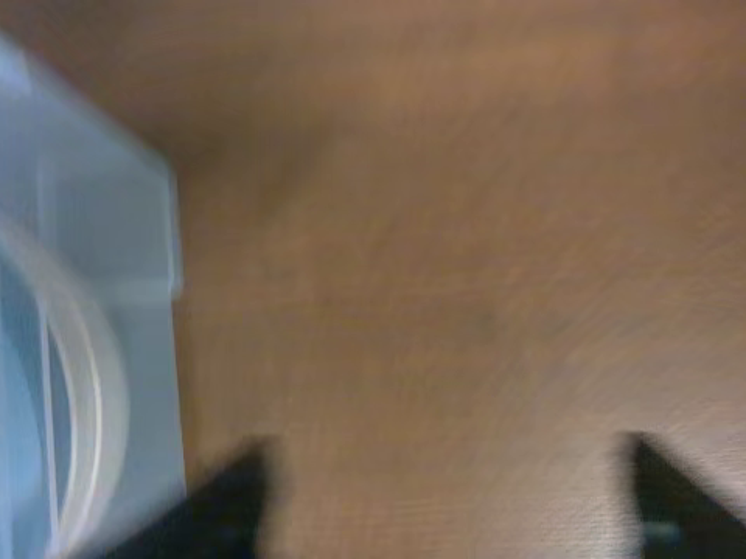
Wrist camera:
the container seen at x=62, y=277 L/R of the gripper: left
